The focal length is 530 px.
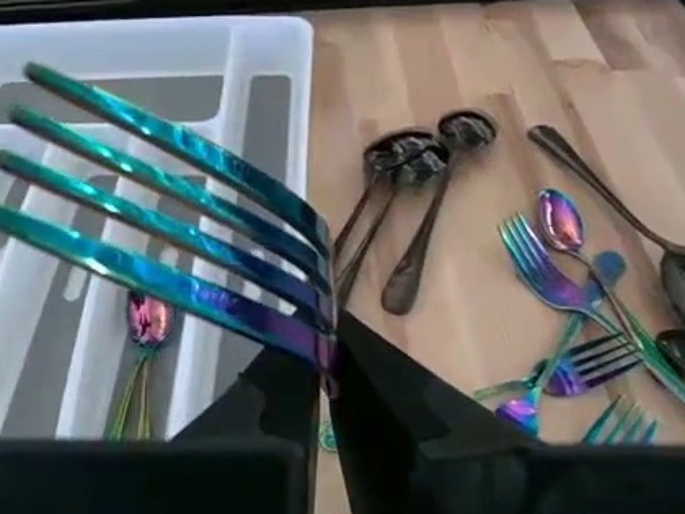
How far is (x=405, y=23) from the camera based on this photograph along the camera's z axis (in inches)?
20.11

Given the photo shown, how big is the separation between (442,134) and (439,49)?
11.7 centimetres

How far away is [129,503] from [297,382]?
1.56 inches

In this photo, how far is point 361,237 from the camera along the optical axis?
363 mm

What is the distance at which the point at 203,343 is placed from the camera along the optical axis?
0.305 metres

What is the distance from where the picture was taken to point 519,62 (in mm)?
481

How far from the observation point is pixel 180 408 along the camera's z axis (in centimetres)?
27.6

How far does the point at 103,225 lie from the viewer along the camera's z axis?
354 millimetres

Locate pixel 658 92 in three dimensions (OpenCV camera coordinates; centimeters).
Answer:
(25.4, -13.4, 46.2)

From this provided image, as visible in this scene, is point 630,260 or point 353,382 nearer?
point 353,382

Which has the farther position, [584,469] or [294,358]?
[294,358]

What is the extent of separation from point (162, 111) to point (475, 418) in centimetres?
41.3

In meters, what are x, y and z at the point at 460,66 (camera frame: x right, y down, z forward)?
(0.101, -0.167, 0.476)

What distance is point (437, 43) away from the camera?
0.495 m

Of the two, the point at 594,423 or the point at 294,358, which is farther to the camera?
the point at 594,423

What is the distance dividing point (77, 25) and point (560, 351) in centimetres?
43.2

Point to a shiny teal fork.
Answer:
[165, 221]

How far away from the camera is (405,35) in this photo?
1.643ft
